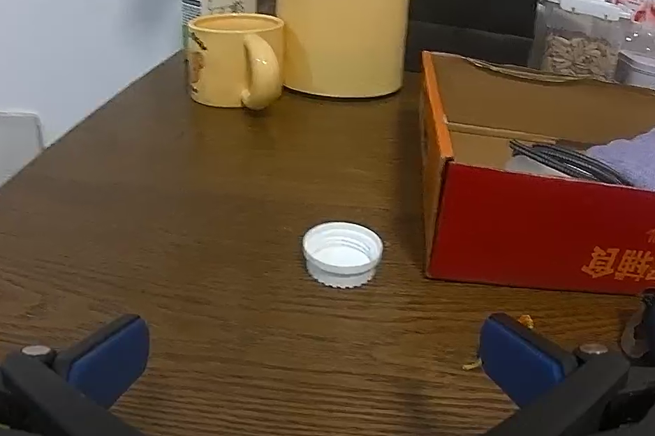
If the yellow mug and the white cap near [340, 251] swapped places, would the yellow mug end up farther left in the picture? no
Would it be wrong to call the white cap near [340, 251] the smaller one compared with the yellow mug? no
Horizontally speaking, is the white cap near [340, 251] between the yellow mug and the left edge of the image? no
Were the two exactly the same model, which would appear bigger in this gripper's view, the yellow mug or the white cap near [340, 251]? the white cap
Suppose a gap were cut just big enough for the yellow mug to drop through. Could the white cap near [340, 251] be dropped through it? yes
